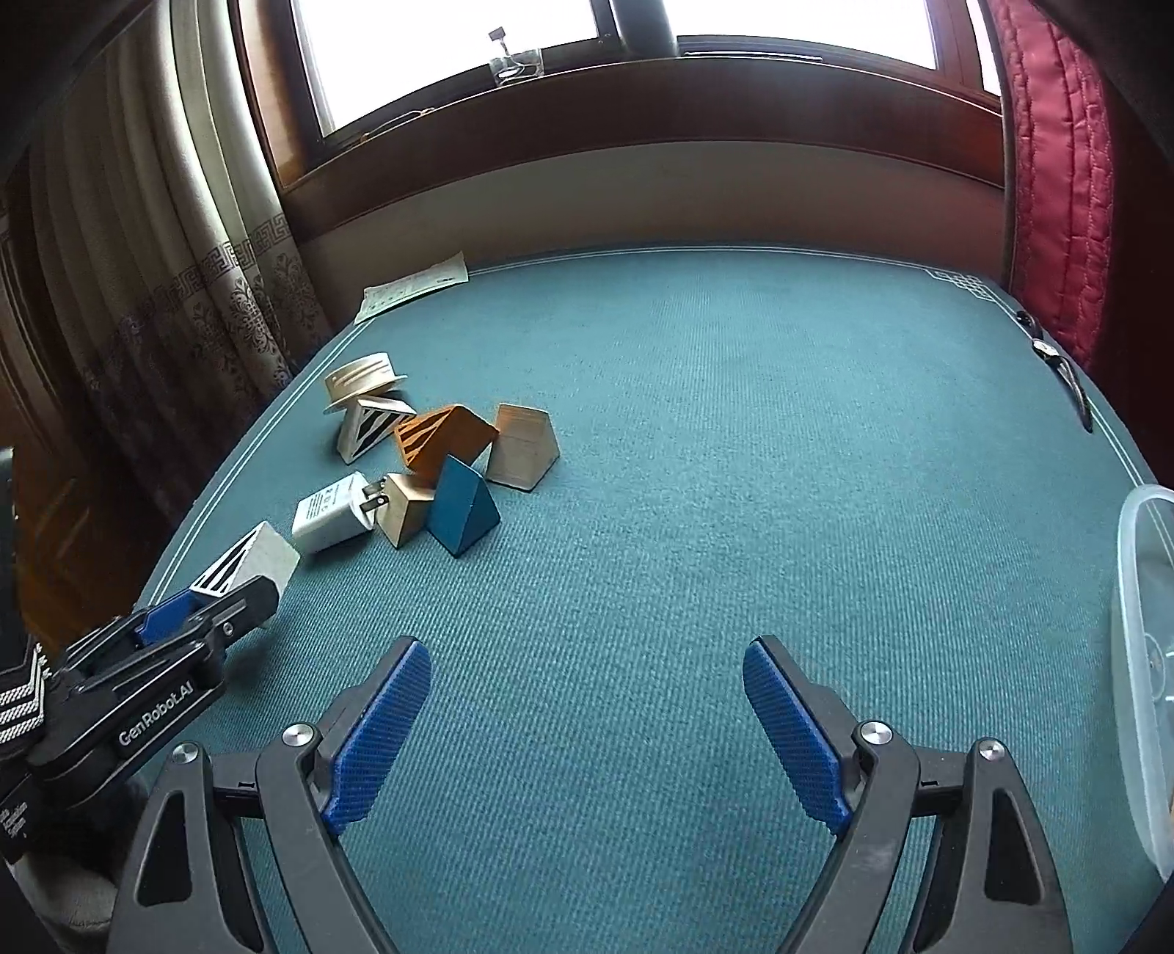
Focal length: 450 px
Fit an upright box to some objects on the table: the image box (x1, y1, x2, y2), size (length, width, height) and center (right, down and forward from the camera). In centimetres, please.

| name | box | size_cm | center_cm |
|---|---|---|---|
| blue triangular block | [426, 456, 500, 556] | [3.0, 2.9, 2.5] | [-6.0, 1.4, 19.8] |

